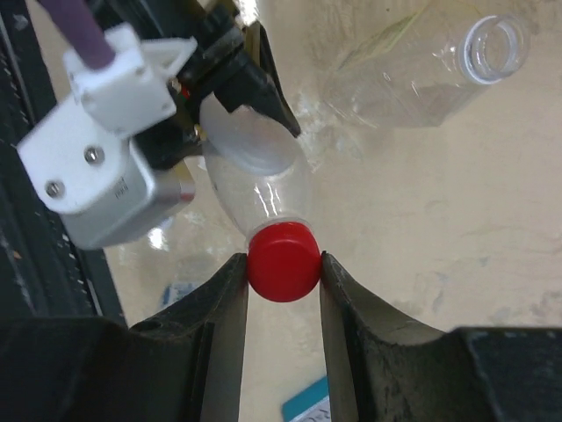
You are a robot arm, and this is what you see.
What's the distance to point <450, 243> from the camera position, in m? 0.510 meters.
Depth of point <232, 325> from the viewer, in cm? 10.0 centimeters.
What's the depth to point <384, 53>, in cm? 26.8 centimeters.
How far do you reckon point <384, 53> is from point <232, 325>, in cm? 24.8 centimeters.
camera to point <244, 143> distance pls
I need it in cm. 15.2 centimeters.
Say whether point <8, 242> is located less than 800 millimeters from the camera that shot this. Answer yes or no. Yes.
